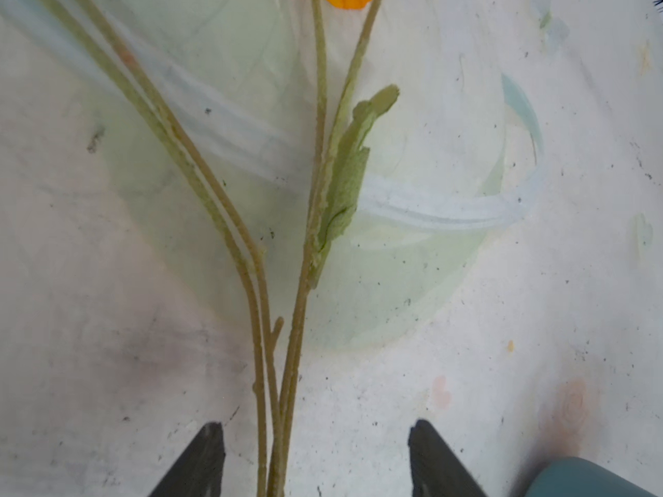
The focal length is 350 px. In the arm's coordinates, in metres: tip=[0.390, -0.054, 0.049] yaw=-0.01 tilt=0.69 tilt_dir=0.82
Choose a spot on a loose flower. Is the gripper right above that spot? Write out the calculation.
Loose flower: pixel (285, 430)
Going straight down, the gripper lands at: (267, 400)
Offset right in the image ~ 0.007 m
Offset up in the image ~ -0.011 m
Image right, in the arm's axes = (cos(yaw), sin(yaw)) = (cos(-0.01), sin(-0.01)) = (1.000, -0.010)
Image up, in the arm's axes = (-sin(yaw), cos(yaw)) = (0.010, 1.000)
Move = offset right * image right + offset up * image up = 0.007 * (1.000, -0.010) + (-0.011) * (0.010, 1.000) = (0.007, -0.011) m
Goal = tip + move = (0.390, -0.054) + (0.007, -0.011) = (0.397, -0.065) m
Length of the move = sqrt(0.007**2 + (-0.011)**2) = 0.013 m
Lined up (within 0.02 m)? 0.013 < 0.02, so yes
